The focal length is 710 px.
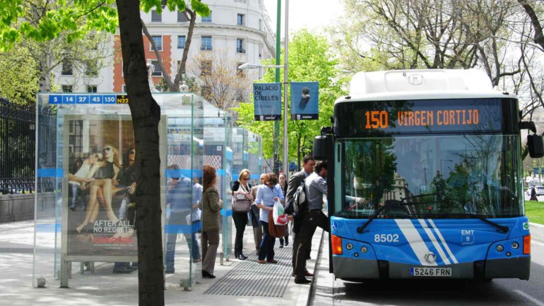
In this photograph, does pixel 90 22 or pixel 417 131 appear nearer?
pixel 417 131

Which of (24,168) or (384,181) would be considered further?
(24,168)

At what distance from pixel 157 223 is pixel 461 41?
2921cm

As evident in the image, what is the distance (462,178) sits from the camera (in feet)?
30.9

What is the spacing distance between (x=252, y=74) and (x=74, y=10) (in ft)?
172

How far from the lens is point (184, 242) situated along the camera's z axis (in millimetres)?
9859

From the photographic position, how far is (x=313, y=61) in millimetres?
39208

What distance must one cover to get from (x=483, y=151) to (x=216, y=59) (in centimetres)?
5117

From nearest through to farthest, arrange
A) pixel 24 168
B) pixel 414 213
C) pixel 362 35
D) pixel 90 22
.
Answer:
pixel 414 213
pixel 90 22
pixel 24 168
pixel 362 35

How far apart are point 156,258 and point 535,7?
66.1 feet

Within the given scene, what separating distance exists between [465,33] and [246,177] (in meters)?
16.5

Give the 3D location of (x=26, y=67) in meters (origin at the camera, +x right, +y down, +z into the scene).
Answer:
(-11.70, -4.07, 33.84)

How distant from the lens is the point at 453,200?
9417 mm

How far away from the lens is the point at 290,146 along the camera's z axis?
37.9 meters

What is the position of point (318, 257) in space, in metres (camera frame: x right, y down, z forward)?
(1.00, 2.23, 15.17)

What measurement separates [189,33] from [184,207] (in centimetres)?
1435

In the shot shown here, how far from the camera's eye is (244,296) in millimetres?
9203

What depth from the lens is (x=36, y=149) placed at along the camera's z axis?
9.37 metres

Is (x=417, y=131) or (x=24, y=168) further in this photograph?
(x=24, y=168)

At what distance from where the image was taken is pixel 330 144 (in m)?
9.72

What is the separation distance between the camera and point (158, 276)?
4976 millimetres

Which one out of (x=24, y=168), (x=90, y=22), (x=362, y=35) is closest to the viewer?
(x=90, y=22)

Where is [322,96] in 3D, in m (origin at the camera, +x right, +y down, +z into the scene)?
(2.71, -3.00, 37.97)
